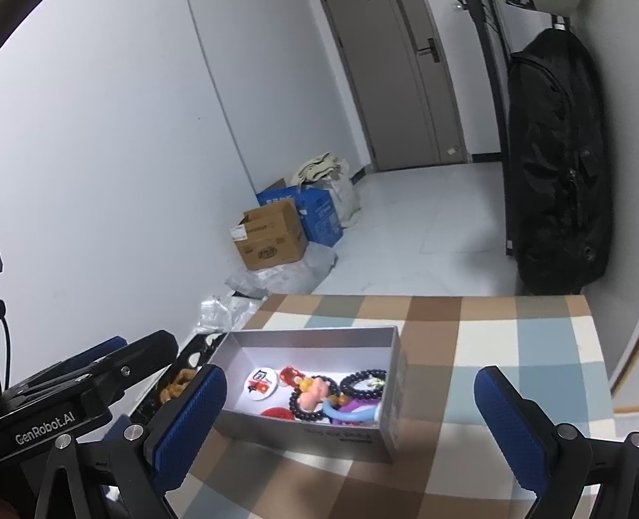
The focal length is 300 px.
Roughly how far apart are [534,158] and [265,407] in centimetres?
46.4

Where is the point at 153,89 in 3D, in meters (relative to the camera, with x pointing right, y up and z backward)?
(-0.678, 0.686, -0.912)

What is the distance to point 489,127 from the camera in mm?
1863

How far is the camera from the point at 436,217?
1.448 meters

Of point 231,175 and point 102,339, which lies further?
point 231,175

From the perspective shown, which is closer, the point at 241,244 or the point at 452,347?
the point at 452,347

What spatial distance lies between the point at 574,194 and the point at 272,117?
156.8 centimetres

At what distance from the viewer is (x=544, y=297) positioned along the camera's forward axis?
10.25 inches

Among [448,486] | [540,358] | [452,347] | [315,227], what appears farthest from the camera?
[315,227]

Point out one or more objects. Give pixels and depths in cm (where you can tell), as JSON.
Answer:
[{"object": "checked tablecloth", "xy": [489, 356], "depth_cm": 23.4}, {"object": "red disc", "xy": [278, 413]}, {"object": "round white badge", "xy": [260, 383], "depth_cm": 30.2}, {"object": "closed door", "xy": [392, 63], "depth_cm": 194.5}, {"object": "black bag", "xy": [561, 164], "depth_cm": 28.4}, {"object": "grey open box", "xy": [267, 340], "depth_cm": 29.3}]

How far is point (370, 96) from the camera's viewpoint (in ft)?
7.190

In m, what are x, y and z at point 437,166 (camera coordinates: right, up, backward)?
(0.945, 0.776, -2.219)

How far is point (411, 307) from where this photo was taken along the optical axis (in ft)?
1.102

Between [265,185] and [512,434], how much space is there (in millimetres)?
1552

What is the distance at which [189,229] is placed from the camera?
111.4cm

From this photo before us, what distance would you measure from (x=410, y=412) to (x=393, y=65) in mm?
2469

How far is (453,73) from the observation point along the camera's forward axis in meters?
1.767

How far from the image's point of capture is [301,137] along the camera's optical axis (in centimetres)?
178.3
